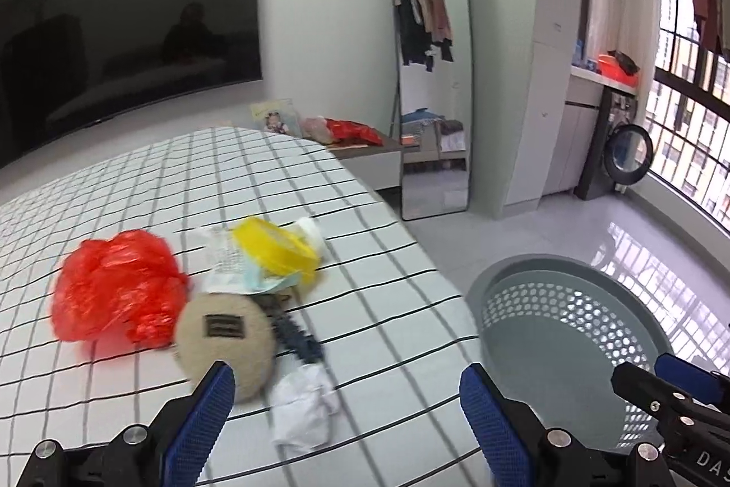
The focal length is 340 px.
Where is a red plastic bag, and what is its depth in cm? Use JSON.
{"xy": [342, 129], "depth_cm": 140.2}
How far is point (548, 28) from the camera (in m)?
1.044
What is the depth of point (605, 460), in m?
0.061
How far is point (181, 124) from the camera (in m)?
1.226
